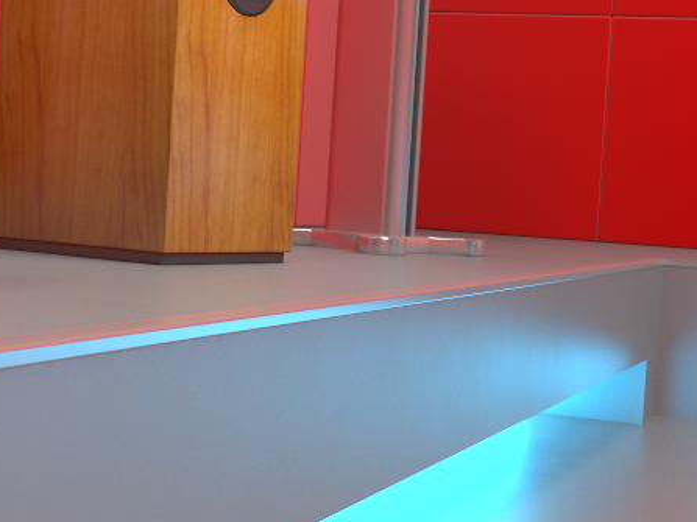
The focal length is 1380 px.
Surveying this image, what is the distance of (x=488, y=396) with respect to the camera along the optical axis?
1327 millimetres

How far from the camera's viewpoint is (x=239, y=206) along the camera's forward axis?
4.56ft

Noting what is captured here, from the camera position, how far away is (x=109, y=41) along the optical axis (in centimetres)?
134

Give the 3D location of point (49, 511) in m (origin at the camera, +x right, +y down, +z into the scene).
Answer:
(-0.14, 0.12, 0.67)

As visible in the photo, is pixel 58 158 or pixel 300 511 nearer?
pixel 300 511

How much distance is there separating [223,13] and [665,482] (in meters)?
0.78

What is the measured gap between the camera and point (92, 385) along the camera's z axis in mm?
697

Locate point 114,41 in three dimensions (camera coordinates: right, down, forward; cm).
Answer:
(-22, -21, 133)

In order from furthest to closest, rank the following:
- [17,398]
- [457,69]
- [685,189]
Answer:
[457,69], [685,189], [17,398]

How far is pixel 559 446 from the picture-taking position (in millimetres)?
1873

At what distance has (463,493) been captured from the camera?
5.09ft

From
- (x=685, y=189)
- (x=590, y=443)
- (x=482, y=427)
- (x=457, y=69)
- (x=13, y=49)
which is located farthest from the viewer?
(x=457, y=69)

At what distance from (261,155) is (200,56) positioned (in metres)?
0.14

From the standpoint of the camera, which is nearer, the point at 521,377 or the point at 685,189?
the point at 521,377

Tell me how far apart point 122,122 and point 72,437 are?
68cm

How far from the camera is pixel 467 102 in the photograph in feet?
10.3

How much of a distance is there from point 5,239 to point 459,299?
0.49 m

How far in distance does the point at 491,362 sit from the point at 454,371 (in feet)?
0.38

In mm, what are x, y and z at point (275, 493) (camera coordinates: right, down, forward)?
(-46, 149, 901)

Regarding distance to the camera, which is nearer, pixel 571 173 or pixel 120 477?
pixel 120 477

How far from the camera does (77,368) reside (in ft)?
2.24

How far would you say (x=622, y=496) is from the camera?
5.16 ft

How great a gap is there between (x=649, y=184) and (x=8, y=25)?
1.86 meters
